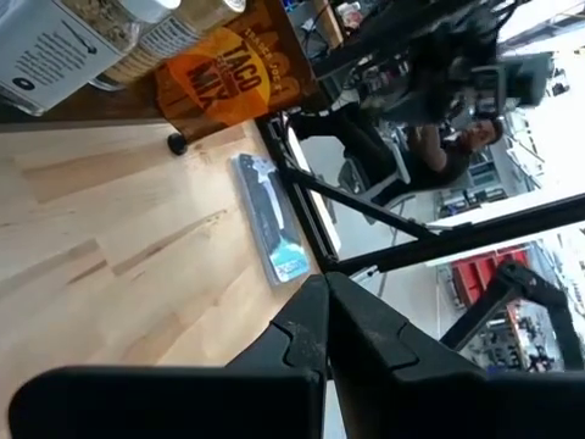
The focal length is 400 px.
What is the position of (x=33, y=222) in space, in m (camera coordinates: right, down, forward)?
(-0.212, 0.003, 0.316)

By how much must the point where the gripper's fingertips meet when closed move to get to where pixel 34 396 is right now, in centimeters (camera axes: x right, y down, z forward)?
(-3.1, -0.4, -7.5)

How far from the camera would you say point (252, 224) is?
24.90 inches

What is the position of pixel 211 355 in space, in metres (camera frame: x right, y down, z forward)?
(-0.094, 0.158, 0.455)

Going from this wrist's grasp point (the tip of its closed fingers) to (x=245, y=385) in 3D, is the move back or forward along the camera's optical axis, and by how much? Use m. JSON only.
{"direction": "back", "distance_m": 0.075}

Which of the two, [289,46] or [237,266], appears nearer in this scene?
[289,46]

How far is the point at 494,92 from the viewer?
1.411ft

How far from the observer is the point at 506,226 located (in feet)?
2.227

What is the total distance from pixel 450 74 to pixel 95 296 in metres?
0.443

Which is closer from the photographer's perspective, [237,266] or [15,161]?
[15,161]

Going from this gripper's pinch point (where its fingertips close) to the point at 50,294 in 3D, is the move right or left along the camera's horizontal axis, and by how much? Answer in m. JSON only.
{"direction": "left", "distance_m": 0.203}

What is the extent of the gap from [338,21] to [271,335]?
2322 millimetres

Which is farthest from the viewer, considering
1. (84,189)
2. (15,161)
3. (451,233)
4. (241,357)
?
(451,233)

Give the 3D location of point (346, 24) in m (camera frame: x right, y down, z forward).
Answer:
(0.297, -1.068, 2.177)

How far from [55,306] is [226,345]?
22.0cm

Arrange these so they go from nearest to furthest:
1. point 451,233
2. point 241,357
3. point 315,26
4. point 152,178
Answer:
point 241,357 → point 152,178 → point 451,233 → point 315,26

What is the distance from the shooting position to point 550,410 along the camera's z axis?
3.5cm

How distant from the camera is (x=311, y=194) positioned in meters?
0.863

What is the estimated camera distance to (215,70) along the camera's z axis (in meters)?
0.336

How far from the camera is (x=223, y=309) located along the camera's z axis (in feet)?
1.645

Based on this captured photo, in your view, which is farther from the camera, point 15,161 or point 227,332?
point 227,332

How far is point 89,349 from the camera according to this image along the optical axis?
0.326 m

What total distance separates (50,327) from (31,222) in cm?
8.6

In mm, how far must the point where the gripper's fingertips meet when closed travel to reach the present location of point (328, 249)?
737

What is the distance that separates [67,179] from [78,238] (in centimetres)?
5.6

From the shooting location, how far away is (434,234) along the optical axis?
0.720 metres

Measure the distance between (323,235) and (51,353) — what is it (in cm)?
60.0
